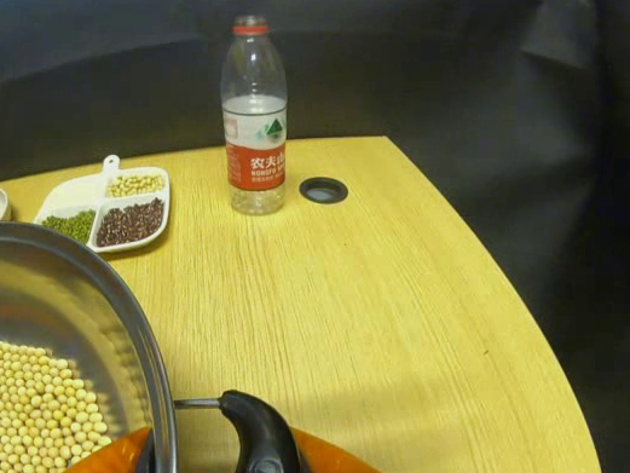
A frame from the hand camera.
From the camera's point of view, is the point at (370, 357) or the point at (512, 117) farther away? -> The point at (512, 117).
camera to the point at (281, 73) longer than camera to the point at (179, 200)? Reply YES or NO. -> NO.
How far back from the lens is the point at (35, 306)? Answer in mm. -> 167 millimeters.
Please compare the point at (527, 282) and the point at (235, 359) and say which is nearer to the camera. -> The point at (235, 359).
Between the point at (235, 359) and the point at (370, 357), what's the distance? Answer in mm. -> 98 millimeters.
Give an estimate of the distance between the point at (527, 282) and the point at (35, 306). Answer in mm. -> 780 millimeters.
